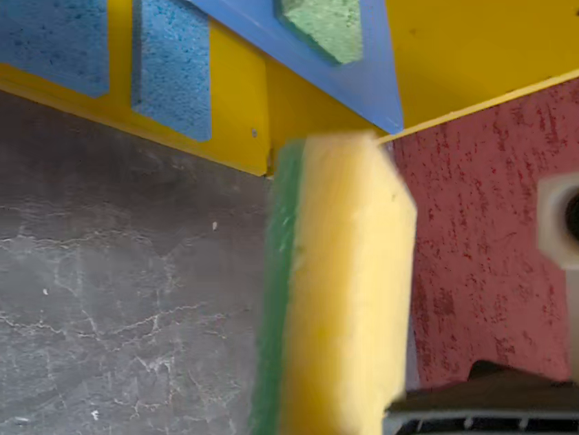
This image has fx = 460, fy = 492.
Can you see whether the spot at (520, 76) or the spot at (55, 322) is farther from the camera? spot at (520, 76)
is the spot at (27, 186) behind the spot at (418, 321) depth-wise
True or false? False.
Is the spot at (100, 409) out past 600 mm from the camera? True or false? False.
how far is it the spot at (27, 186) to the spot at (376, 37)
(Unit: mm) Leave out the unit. 291
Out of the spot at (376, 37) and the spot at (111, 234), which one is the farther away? spot at (376, 37)
